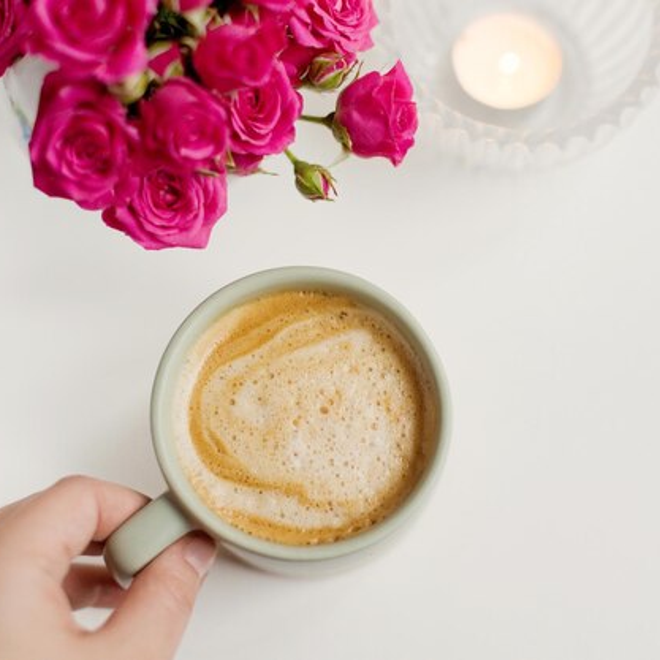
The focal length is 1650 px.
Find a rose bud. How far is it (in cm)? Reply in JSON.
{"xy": [79, 141], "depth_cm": 42.8}
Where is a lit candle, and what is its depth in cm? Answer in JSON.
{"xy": [507, 60], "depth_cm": 56.7}
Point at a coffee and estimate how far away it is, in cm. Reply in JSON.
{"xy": [304, 418], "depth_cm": 49.7}
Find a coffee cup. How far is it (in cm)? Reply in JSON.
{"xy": [178, 431], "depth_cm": 49.6}
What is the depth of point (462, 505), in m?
0.535
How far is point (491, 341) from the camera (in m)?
0.546
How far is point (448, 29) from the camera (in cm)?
58.1
